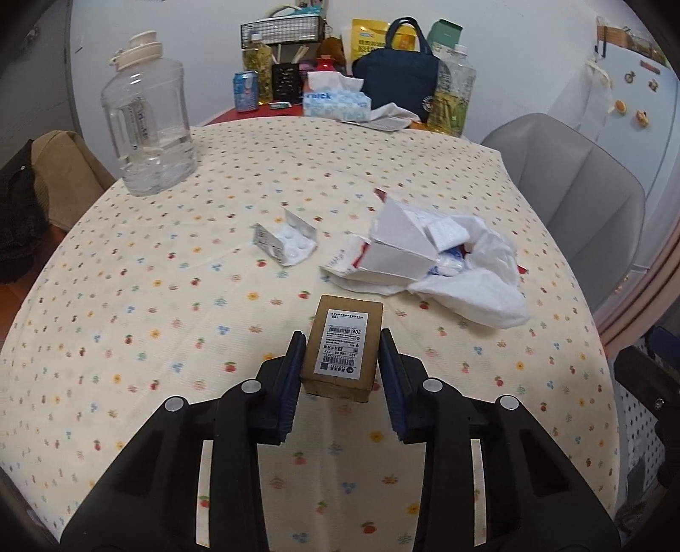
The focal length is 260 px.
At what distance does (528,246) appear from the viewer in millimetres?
247

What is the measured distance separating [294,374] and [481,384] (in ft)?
0.418

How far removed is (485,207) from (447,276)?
19.2 centimetres

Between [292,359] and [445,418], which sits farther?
[292,359]

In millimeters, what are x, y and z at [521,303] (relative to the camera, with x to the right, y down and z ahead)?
(115, 20, 135)

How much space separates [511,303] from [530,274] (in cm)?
12.3

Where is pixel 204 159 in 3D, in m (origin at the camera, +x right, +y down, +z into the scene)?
(-0.210, -0.175, 0.342)

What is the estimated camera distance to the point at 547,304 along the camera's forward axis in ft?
0.628

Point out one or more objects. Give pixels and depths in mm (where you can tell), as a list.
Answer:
- small opened pill packet [287, 244]
- flowered tablecloth [170, 272]: 189 mm
- crumpled white plastic bag [476, 289]: 147 mm
- clear water jug [147, 123]
- brown cardboard box [343, 348]: 111 mm
- torn white carton [395, 246]: 142 mm

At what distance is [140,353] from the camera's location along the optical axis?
0.138 m

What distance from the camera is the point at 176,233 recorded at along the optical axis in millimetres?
222

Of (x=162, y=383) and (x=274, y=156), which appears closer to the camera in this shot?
(x=162, y=383)

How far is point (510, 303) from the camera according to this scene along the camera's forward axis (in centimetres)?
13.6

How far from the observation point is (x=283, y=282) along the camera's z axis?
19.2cm

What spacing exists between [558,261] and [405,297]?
226 mm

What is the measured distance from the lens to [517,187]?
52.4 cm

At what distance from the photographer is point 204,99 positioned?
0.786m

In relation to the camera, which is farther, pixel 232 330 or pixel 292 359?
pixel 232 330
